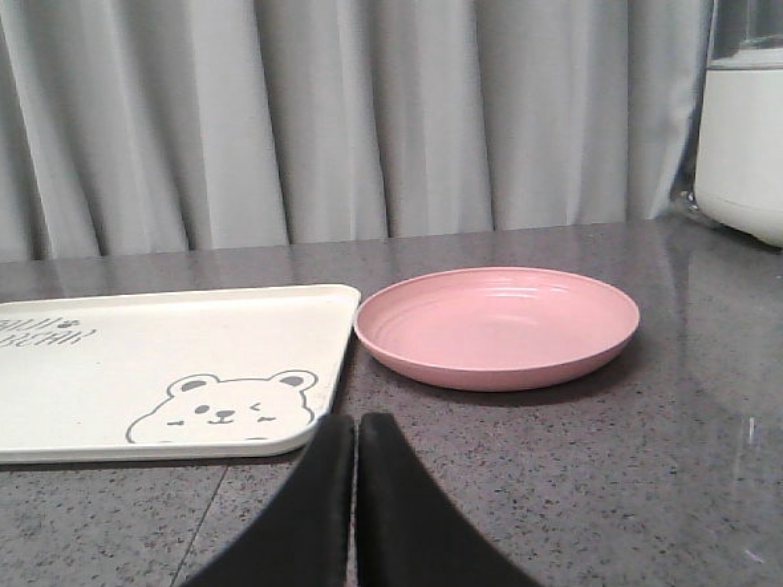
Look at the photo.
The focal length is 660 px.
Euclidean distance to the small round pink plate at (474,328) from fingertips (centimeters) = 39.3
the tray at (213,372) forward distance from tips along the gripper's axis (centimeters) = 32.4
end effector lateral offset to the tray at (213,372) (centimeters; count right as positive) = -10.1
